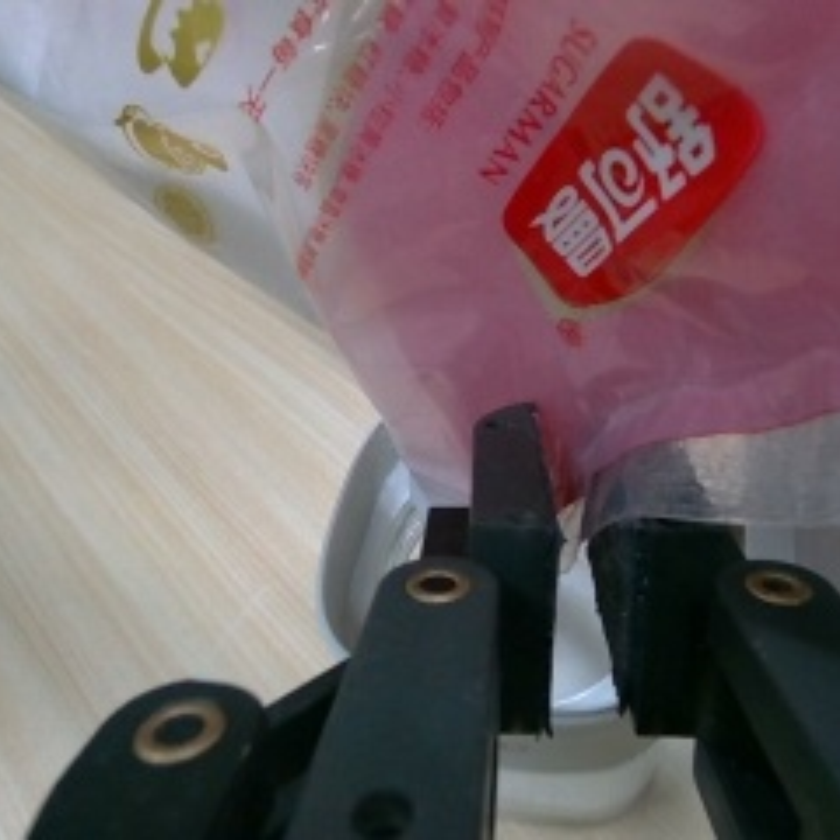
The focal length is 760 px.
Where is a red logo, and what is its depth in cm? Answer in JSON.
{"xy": [645, 159], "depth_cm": 7.2}
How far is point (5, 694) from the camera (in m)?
0.249
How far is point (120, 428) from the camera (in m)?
0.314
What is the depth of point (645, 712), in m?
0.080
